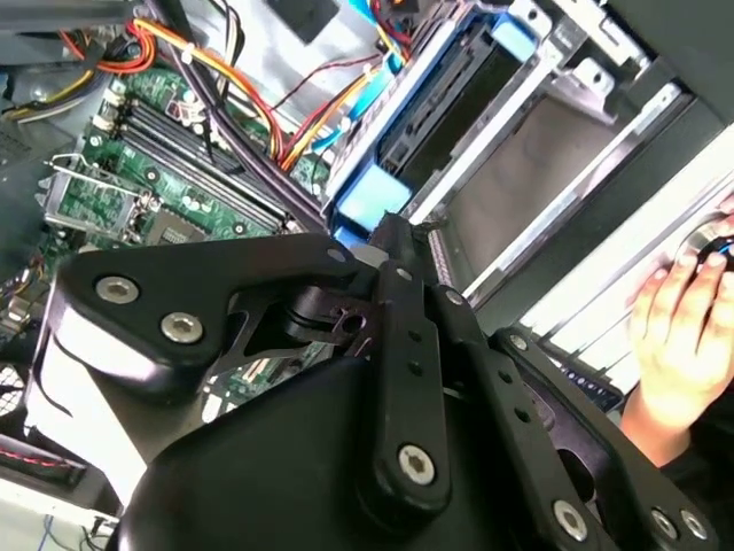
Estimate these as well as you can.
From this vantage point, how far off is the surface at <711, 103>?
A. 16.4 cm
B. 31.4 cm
A
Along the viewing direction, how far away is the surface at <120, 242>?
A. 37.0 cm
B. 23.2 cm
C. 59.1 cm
A
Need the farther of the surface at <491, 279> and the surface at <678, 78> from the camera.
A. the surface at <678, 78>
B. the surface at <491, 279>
B
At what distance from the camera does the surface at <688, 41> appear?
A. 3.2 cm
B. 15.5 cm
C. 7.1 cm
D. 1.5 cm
B
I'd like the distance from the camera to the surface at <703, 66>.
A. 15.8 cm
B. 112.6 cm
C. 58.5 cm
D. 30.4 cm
A
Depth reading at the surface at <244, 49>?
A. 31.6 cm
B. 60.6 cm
A
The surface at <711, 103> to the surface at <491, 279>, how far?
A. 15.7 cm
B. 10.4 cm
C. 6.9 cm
B
